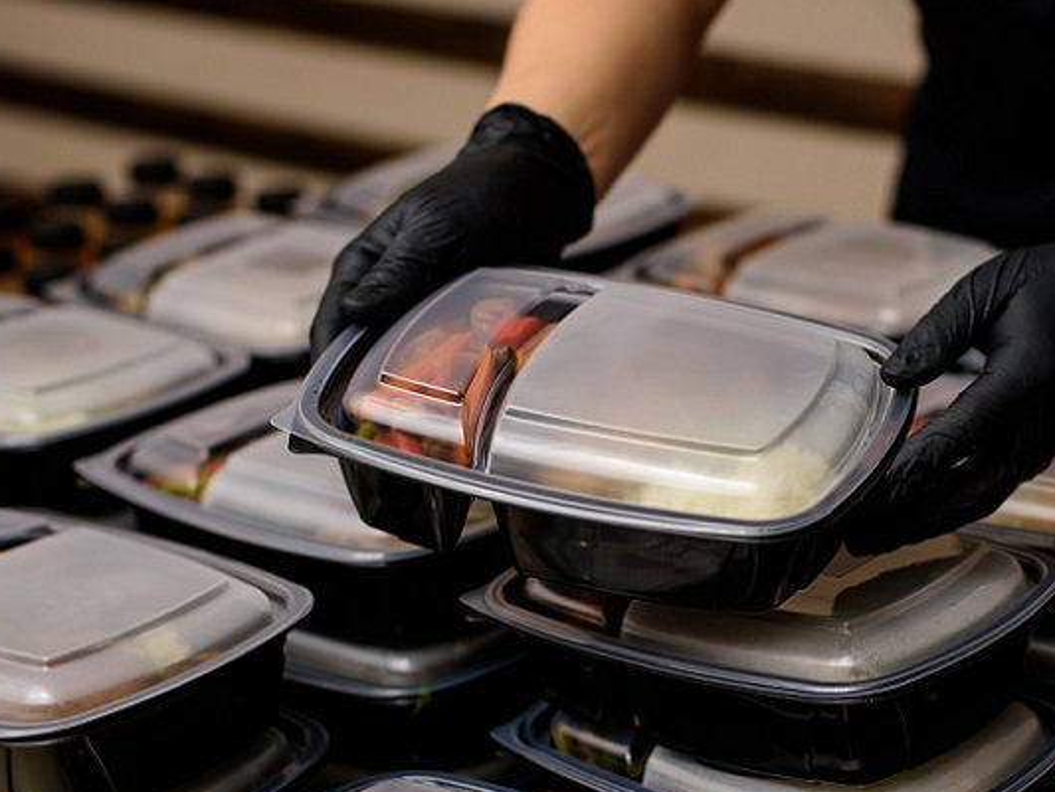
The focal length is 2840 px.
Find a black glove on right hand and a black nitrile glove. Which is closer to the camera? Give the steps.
Black glove on right hand: at (464, 220), depth ≈ 119.5 cm
Black nitrile glove: at (1020, 373), depth ≈ 104.8 cm
Comparison: 104.8 < 119.5
Answer: black nitrile glove
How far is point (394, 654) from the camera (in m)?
1.127
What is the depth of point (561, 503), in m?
0.979
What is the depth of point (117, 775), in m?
1.011
